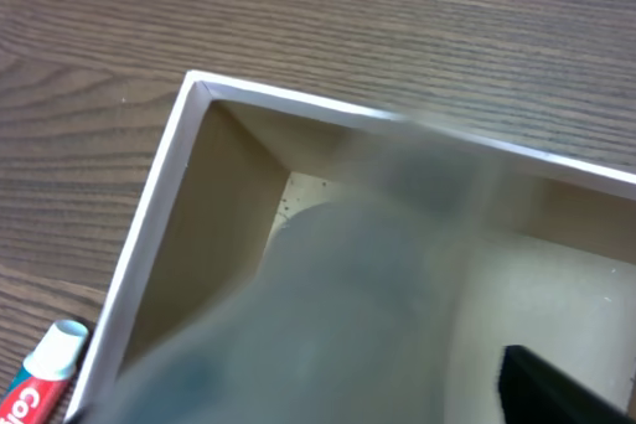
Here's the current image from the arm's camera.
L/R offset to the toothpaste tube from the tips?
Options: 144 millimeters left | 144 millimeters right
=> 144 millimeters left
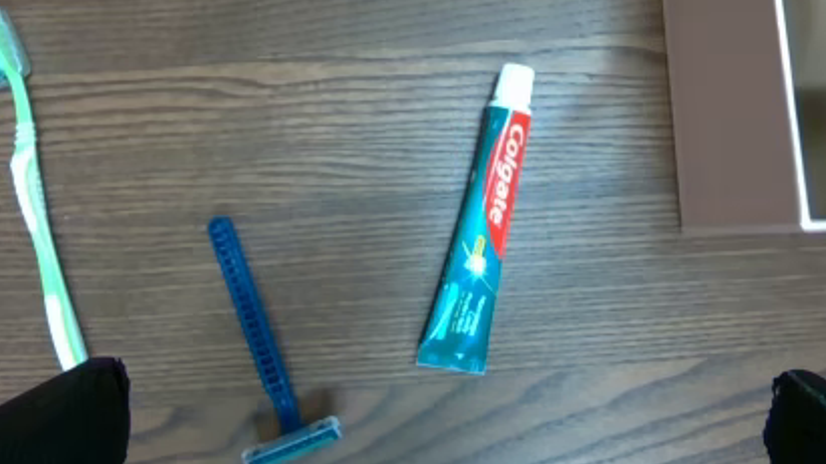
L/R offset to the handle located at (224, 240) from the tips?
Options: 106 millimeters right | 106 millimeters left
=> 106 millimeters left
